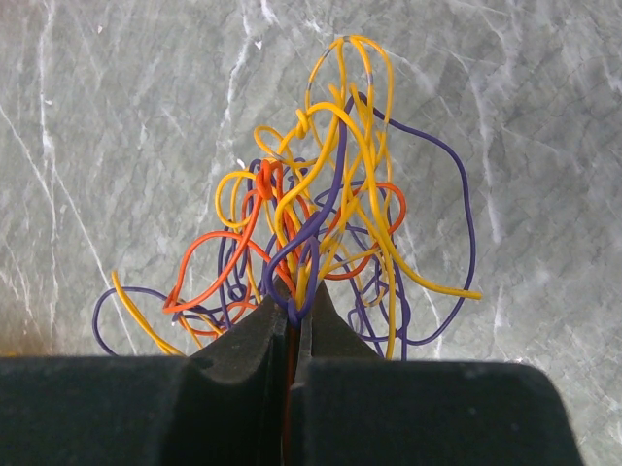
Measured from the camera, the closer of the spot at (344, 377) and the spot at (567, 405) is the spot at (344, 377).
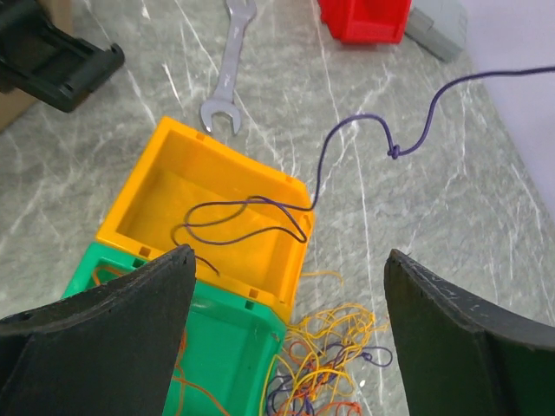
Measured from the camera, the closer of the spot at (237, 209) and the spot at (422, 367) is the spot at (422, 367).
